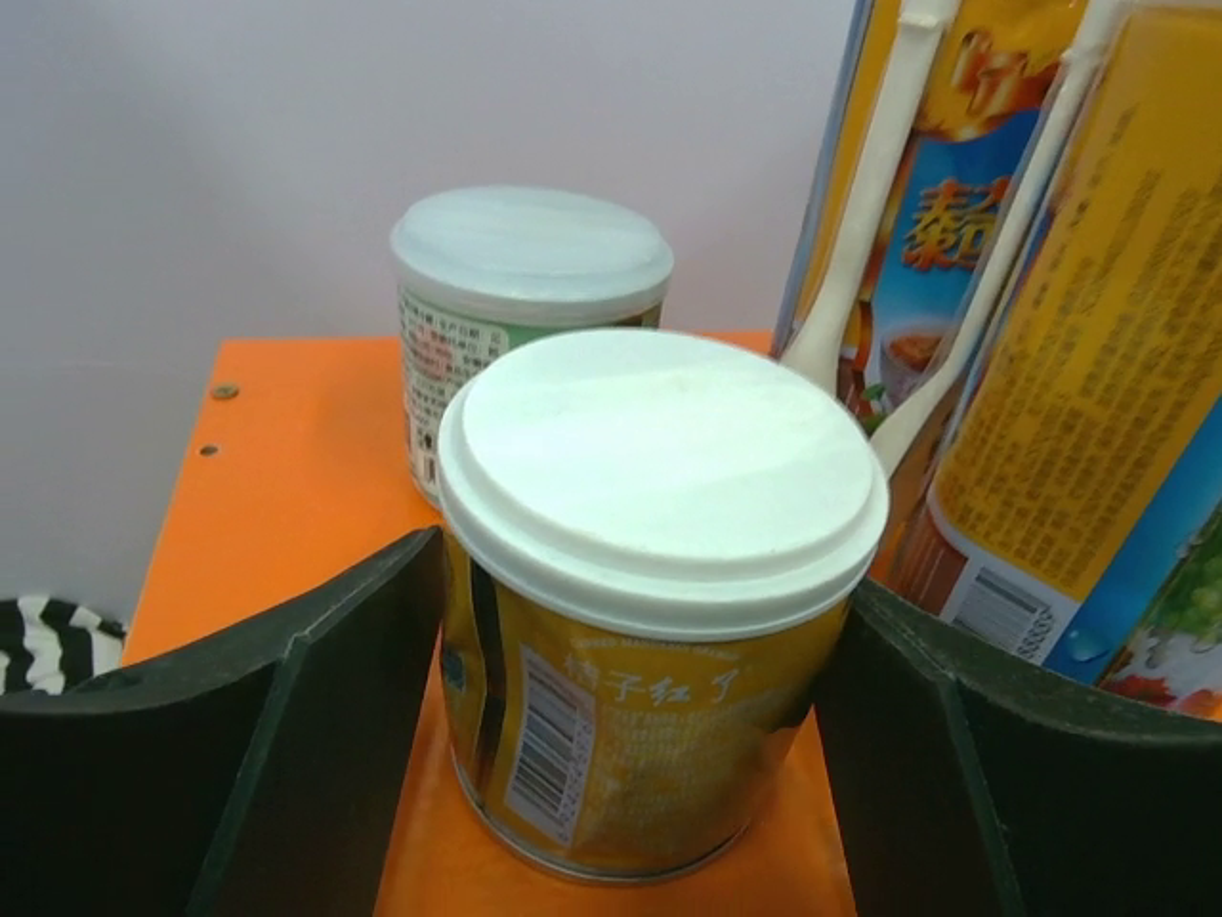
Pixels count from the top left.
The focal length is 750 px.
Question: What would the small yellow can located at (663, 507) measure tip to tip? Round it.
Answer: 0.09 metres

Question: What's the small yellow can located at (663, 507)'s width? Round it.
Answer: 0.06 metres

